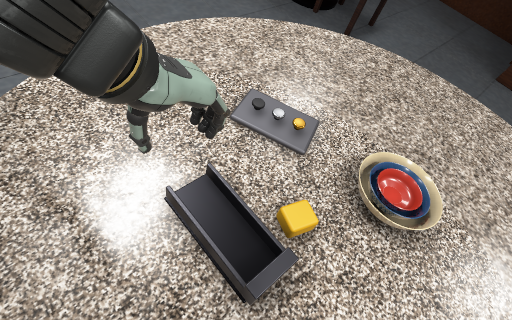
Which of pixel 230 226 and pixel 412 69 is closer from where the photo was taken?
pixel 230 226

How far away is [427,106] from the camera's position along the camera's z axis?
3.373 ft

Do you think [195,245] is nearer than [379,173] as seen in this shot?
Yes

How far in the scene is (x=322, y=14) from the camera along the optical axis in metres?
2.914

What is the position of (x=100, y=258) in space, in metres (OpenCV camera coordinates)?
(-0.276, 0.175, 0.535)

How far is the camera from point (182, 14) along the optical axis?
7.877ft

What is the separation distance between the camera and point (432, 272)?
66.4cm

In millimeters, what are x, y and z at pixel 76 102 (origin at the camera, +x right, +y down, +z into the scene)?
(-428, -137, 719)

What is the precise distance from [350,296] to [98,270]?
18.52 inches

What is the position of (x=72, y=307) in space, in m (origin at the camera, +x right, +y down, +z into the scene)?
(-0.295, 0.237, 0.485)

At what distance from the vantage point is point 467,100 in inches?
43.54

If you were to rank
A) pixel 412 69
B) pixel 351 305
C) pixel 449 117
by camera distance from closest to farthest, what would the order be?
pixel 351 305 → pixel 449 117 → pixel 412 69

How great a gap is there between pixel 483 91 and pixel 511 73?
357mm

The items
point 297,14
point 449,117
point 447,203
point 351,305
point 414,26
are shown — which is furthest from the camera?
point 414,26

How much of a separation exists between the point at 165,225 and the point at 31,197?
25.4 centimetres

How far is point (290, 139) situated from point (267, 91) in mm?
197

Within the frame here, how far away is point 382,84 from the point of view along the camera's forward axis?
1046 mm

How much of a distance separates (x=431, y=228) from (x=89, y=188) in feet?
2.551

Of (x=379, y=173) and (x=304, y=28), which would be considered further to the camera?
(x=304, y=28)

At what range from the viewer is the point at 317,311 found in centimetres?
56.4

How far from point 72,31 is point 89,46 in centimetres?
2.6

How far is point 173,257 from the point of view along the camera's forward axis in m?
0.563

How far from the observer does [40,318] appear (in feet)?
1.535
